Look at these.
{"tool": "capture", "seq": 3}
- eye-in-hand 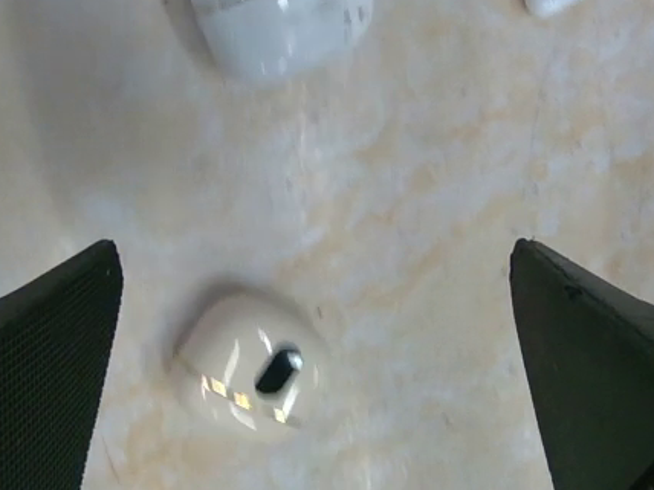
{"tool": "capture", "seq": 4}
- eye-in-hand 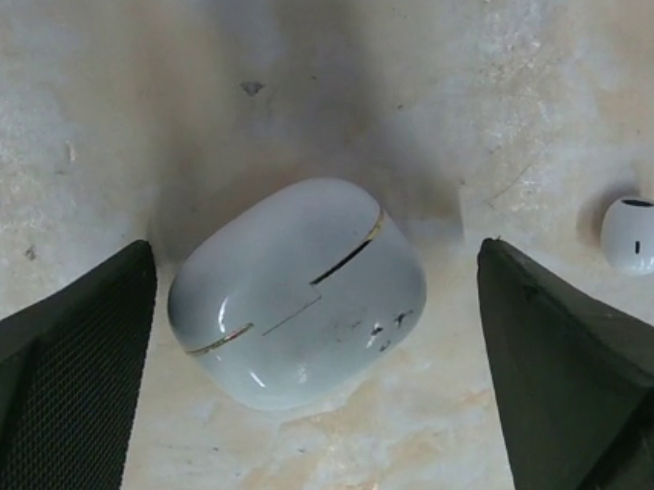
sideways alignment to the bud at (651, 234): 3.0 in to the right
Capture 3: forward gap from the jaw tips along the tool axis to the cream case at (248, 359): 0.4 in
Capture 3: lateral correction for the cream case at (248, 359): left
